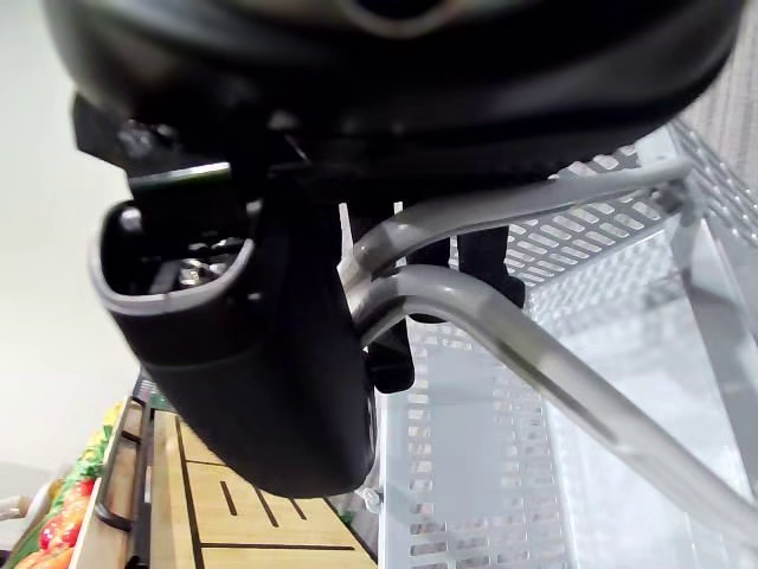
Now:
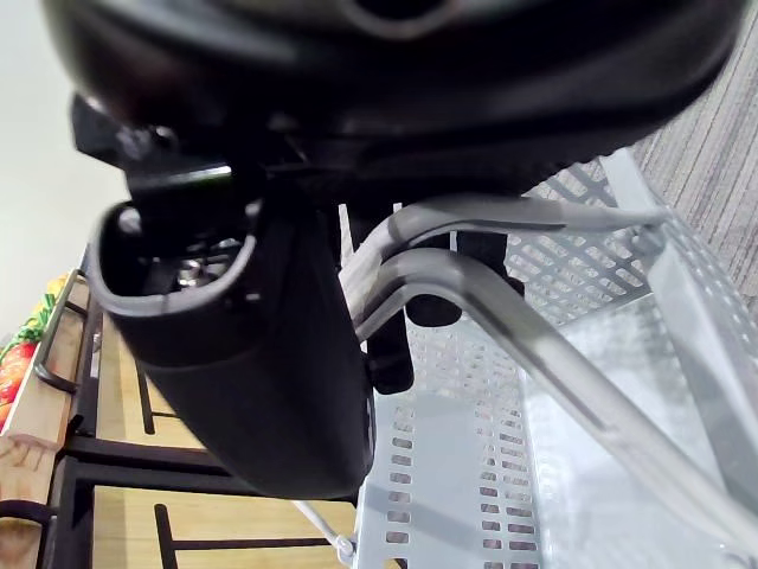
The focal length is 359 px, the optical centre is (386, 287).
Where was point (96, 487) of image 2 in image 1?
out of view
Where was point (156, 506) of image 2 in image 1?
out of view
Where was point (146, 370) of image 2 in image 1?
on the gripper
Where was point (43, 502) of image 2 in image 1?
out of view
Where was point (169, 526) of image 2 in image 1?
out of view
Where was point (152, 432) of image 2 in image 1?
out of view
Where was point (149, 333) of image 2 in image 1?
on the gripper
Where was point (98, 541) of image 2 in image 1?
out of view
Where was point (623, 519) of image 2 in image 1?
out of view
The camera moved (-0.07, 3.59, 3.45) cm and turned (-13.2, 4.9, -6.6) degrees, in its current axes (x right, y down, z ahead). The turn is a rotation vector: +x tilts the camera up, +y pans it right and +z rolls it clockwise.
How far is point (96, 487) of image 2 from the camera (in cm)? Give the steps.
Match in image 1: out of view, so can't triangulate
Depth by eye ≈ 45.6 cm
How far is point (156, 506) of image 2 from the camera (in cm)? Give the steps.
Match in image 1: out of view, so can't triangulate
Depth by eye ≈ 49.0 cm
